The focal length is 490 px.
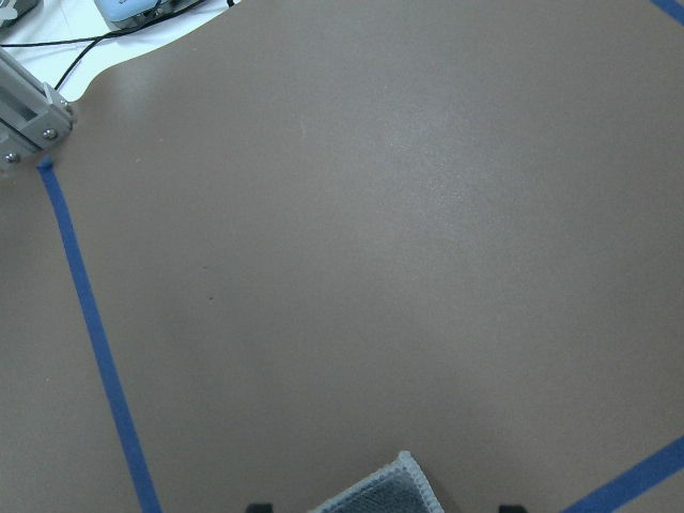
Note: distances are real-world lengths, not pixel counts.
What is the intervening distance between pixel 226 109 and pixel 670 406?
313 mm

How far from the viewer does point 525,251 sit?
260mm

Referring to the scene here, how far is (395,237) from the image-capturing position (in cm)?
28.1

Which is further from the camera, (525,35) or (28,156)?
(28,156)

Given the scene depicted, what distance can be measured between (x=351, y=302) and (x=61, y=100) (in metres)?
0.276

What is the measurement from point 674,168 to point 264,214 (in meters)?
0.229

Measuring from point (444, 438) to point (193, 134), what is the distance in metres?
0.256

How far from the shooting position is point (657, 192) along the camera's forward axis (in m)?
0.255

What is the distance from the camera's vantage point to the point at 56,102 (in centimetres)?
36.1

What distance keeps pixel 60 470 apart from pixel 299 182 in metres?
0.215

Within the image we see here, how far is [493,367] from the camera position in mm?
242

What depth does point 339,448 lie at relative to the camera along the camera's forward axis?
0.245 meters

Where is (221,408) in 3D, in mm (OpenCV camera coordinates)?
(-65, 84, 267)

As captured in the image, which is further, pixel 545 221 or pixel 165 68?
pixel 165 68

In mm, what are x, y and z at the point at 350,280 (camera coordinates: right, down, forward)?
(4, 15, 277)

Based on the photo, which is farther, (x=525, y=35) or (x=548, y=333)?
(x=525, y=35)

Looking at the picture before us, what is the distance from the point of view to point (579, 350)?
0.236m

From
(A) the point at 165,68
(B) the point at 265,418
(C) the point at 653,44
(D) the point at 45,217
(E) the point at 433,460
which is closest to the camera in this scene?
(E) the point at 433,460

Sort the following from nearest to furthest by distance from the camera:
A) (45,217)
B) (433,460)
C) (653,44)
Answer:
1. (433,460)
2. (653,44)
3. (45,217)

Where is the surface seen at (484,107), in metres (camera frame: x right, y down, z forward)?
(0.086, -0.089, 0.299)

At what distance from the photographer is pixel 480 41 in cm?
31.8

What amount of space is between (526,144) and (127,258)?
25.6cm

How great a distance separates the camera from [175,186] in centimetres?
33.2
